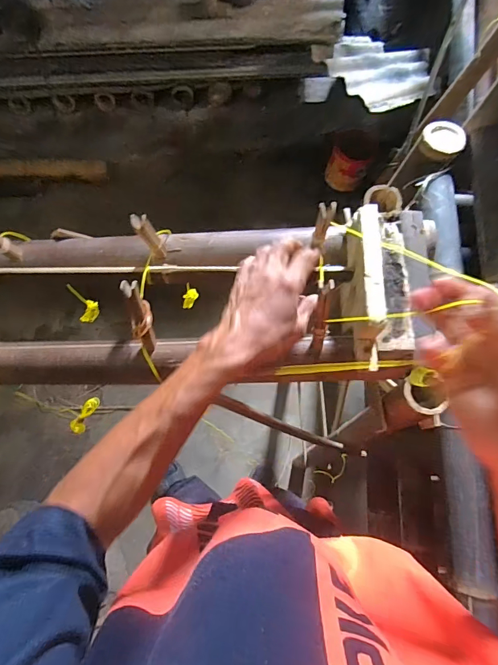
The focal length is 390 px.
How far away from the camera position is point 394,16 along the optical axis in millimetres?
2071

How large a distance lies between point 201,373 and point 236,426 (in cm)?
97.0

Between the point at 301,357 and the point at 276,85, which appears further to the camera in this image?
the point at 276,85

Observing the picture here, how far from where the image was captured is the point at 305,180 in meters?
1.534

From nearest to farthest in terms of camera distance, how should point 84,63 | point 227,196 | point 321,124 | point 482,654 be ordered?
1. point 482,654
2. point 84,63
3. point 321,124
4. point 227,196

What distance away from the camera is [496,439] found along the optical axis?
253mm

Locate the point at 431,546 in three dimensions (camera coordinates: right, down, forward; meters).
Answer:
(0.329, 0.394, 0.727)

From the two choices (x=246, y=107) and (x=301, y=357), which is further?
(x=246, y=107)

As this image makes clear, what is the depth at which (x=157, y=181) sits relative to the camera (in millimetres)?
1545

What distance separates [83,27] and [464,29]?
1.183 meters

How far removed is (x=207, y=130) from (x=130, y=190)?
38.9 centimetres

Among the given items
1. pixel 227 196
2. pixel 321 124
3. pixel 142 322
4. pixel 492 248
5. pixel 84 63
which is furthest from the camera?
pixel 227 196

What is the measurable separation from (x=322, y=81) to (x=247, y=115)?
0.841ft

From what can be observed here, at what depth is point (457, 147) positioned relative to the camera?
798 mm

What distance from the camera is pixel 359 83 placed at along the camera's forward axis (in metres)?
1.106

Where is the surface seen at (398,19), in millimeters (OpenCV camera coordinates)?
(700, -1498, 2014)

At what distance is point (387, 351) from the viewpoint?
39.2 centimetres

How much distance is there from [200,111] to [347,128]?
0.506 metres

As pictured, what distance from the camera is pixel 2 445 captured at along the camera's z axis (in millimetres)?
1190

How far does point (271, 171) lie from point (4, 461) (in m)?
1.416

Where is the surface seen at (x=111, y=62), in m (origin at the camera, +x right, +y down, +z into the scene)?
(-0.443, -0.849, 1.227)

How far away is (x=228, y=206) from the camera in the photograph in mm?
1606

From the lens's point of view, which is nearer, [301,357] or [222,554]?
[222,554]
